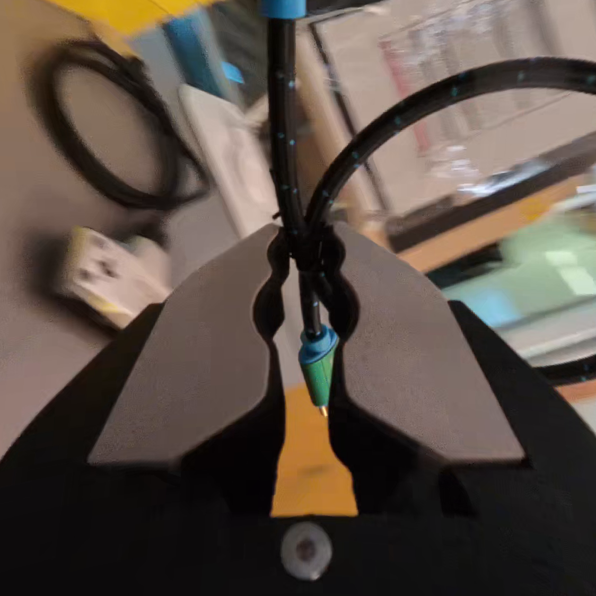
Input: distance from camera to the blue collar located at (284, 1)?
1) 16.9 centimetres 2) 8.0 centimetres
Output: 2
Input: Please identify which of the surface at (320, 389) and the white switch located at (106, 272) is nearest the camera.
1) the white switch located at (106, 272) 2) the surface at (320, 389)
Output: 2
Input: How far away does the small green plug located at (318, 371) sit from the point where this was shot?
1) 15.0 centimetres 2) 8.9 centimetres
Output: 1
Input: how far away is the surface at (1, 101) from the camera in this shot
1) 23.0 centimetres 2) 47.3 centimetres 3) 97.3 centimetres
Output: 1
